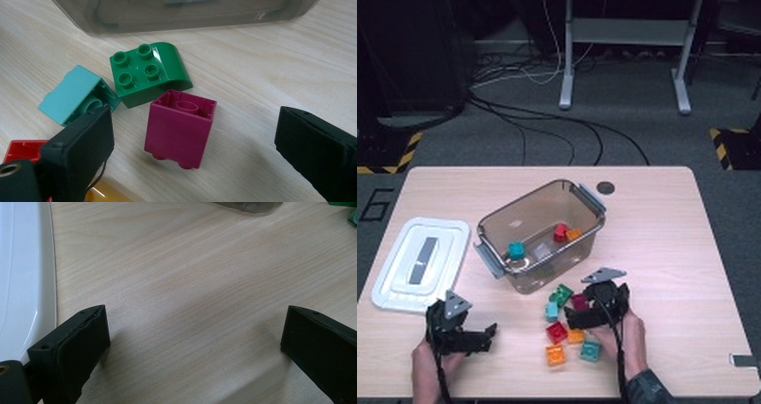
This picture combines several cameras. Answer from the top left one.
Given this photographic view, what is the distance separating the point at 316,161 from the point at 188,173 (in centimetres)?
6.4

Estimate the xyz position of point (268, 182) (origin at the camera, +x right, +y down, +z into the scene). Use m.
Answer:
(0.050, 0.046, 0.102)

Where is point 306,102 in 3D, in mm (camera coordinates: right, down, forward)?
(84, 2, 119)

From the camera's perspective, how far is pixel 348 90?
0.12 m

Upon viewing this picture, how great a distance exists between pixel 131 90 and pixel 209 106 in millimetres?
47

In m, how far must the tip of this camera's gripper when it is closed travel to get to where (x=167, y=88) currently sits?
0.02

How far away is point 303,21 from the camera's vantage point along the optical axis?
5.77 inches

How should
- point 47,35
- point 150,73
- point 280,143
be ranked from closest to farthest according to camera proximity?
1. point 280,143
2. point 150,73
3. point 47,35

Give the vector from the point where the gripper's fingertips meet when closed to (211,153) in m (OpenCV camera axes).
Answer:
(0.011, 0.025, -0.002)

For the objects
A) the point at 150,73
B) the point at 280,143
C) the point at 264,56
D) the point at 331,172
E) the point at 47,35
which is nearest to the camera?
the point at 331,172

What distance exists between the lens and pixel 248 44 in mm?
141

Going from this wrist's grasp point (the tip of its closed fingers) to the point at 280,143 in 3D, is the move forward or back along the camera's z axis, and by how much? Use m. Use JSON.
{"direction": "back", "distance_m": 0.026}

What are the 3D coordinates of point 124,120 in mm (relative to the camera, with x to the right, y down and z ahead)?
(-36, 13, 122)

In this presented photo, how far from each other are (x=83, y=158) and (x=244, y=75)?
11.1 cm

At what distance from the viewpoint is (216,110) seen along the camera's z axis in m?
0.12

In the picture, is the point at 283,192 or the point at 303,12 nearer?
the point at 283,192

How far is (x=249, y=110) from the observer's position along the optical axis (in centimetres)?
12.0

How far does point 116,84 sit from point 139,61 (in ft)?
0.07

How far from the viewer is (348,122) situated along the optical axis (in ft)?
0.37

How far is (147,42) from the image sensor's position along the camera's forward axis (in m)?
0.15

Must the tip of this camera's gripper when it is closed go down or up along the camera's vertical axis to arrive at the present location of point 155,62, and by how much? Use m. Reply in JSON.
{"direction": "up", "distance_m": 0.031}

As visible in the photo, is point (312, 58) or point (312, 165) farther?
point (312, 58)

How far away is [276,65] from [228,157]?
0.249 feet

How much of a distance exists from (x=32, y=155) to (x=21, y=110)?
0.05 m

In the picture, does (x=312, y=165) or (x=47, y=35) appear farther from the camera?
(x=47, y=35)

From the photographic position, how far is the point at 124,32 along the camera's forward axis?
14.5cm

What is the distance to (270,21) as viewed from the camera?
0.14m
